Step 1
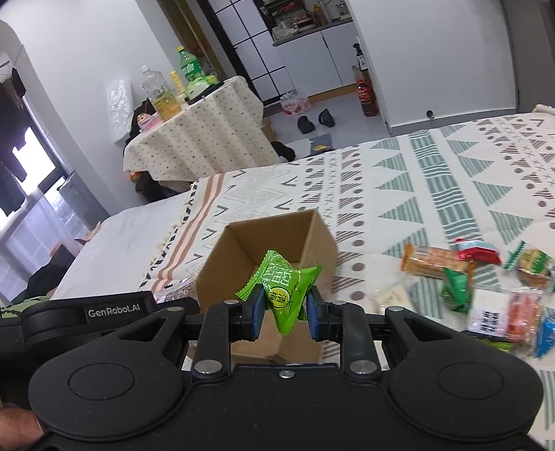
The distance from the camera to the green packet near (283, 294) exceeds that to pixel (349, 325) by 2.0 inches.
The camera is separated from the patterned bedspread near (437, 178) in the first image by 16.4 inches.
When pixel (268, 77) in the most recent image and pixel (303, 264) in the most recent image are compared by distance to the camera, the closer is pixel (303, 264) in the most recent image.
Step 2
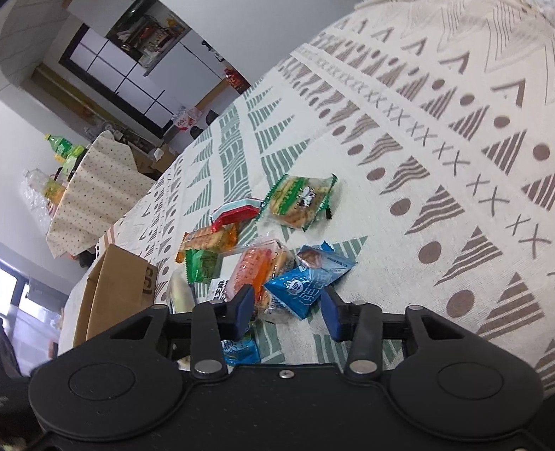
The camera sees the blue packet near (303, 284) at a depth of 7.3 inches.
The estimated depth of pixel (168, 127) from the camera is 124.0 inches.
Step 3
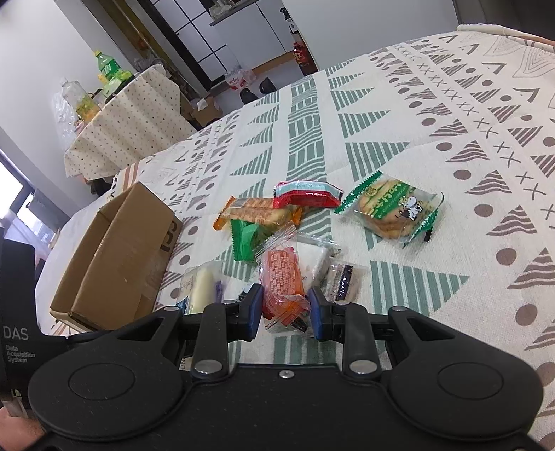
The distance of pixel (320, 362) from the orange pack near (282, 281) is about 3.1 inches.
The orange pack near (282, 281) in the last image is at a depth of 5.3 inches.
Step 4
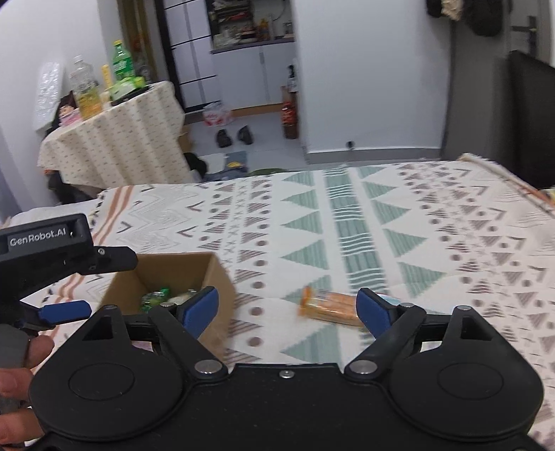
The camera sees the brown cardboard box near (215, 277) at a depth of 11.9 inches.
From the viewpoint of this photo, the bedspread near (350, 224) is 18.7 inches away.
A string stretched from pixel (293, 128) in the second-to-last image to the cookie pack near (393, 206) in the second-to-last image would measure 10.2 inches.
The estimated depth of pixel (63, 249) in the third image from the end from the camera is 32.2 inches.
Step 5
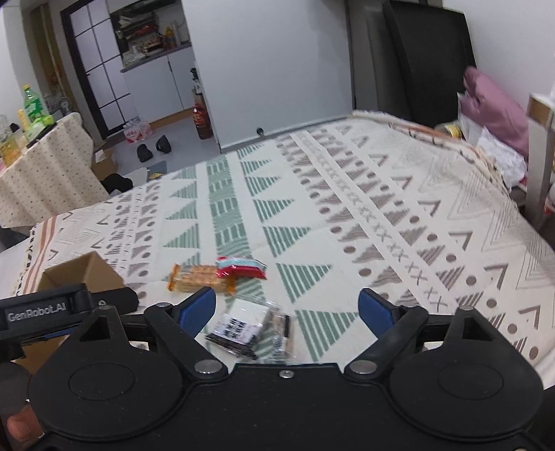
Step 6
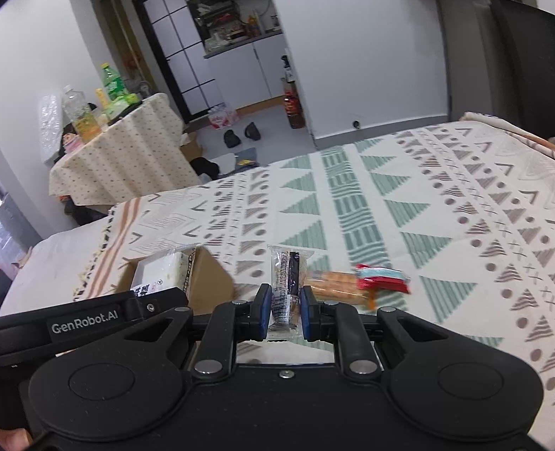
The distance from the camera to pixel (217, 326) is 3.0 inches.
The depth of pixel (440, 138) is 19.6 inches.
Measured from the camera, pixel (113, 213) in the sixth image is 27.1 inches away.
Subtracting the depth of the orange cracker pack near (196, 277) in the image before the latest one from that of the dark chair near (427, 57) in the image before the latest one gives 7.2 inches.
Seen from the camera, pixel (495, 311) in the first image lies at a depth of 7.6 inches.
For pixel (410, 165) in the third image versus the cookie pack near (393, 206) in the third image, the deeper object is pixel (410, 165) in the third image.
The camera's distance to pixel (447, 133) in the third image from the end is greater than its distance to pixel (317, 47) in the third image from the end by 8.1 inches.
